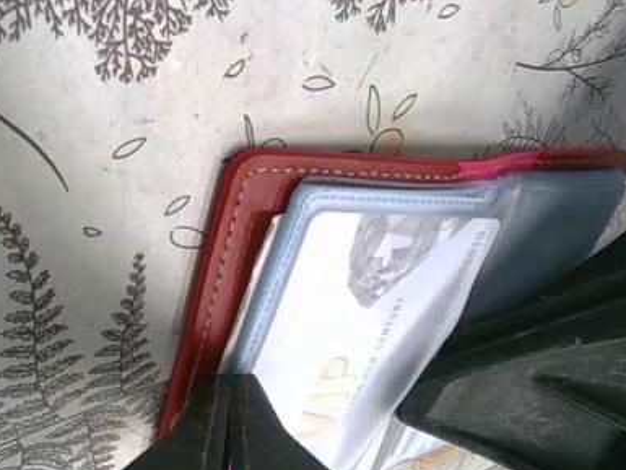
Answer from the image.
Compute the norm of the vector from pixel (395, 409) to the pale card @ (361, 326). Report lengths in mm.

32

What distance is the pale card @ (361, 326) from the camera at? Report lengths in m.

0.157

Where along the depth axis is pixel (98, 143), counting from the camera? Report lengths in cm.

10.2

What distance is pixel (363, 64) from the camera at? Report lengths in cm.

13.3

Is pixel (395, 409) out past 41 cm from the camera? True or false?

False.

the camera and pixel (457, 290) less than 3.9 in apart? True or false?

False.

